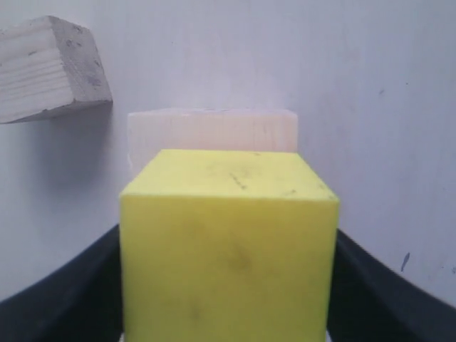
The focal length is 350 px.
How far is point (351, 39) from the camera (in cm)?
21.9
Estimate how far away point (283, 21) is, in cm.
22.1
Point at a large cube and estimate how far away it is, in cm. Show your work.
Pixel: (212, 132)
Endpoints: (128, 146), (298, 122)
Size in the image = √((298 - 128)² + (146 - 122)²) = 172 px
Physical size ≈ 7.7 cm
Depth = focal length · physical size / size in the image = 350 · 7.7 / 172 = 15.7 cm
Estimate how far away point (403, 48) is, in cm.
21.7
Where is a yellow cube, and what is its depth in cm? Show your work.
Pixel: (228, 250)
Endpoints: (120, 245), (334, 245)
Size in the image = 334 - 120 = 214 px
Physical size ≈ 5.6 cm
Depth = focal length · physical size / size in the image = 350 · 5.6 / 214 = 9.2 cm
